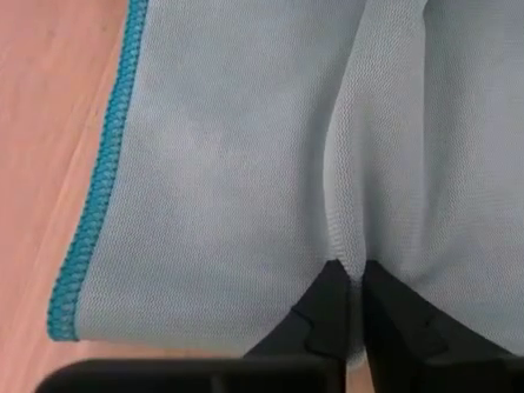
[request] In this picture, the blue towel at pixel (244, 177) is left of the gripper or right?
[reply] left
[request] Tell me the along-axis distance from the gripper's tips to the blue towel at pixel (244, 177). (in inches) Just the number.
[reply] 0.6
